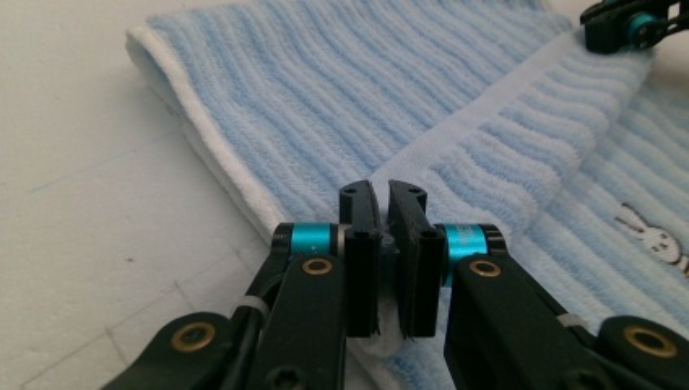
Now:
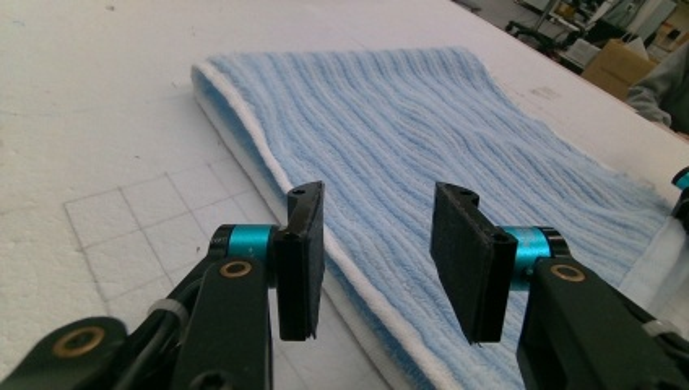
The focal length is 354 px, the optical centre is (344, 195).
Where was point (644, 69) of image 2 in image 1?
out of view
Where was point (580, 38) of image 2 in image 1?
out of view
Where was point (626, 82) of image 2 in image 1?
out of view
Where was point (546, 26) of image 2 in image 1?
out of view
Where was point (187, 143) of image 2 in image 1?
[201, 216]
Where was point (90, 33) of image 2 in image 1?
[45, 41]
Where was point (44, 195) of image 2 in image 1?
out of view
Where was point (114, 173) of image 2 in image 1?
[99, 297]
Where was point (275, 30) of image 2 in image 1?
out of view
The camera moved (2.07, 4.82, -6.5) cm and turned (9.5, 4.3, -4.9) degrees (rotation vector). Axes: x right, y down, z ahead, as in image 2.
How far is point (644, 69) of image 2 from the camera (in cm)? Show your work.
Same point in image 1: out of view, so can't triangulate
Estimated depth: about 234.3 cm
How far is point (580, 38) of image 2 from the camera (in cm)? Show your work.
Same point in image 1: out of view, so can't triangulate
Estimated depth: about 303.9 cm
